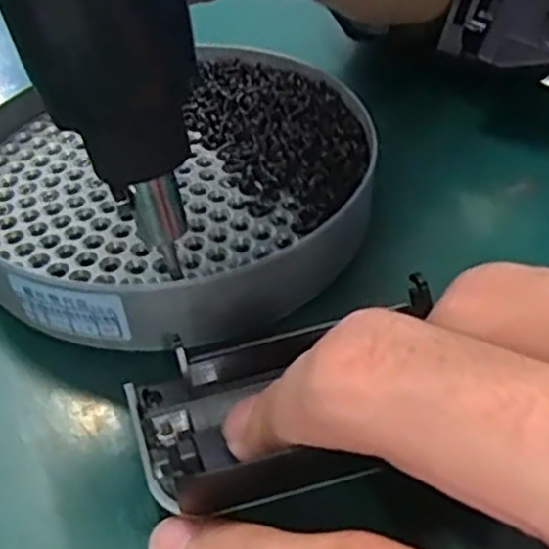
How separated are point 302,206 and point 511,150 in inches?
2.94

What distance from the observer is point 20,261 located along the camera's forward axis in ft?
0.589

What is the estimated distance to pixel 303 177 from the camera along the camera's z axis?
7.79 inches

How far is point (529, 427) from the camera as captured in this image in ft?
0.269

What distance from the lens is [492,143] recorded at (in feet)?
0.758

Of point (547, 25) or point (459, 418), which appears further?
point (547, 25)

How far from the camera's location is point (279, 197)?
0.641ft

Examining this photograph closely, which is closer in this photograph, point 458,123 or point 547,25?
point 547,25

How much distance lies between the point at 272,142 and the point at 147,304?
0.232 ft

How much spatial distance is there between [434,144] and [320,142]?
45 mm

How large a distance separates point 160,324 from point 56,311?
0.082 ft

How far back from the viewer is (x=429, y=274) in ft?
0.611

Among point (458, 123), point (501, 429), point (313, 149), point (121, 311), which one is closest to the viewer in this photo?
point (501, 429)

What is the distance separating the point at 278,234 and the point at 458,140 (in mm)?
78

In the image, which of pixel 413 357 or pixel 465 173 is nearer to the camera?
pixel 413 357

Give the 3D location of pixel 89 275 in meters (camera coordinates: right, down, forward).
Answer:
(-0.045, 0.000, 0.175)

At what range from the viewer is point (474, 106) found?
0.244 metres

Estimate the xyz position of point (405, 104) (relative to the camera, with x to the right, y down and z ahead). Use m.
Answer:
(0.042, -0.055, 0.249)

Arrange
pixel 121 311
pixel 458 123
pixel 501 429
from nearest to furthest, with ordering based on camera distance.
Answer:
pixel 501 429
pixel 121 311
pixel 458 123

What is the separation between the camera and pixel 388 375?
0.093 metres

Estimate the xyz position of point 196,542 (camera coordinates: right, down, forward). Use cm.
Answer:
(-1.3, 4.4, 11.8)

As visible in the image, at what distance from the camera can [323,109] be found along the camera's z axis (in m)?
0.216

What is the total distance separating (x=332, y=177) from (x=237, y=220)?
28 millimetres
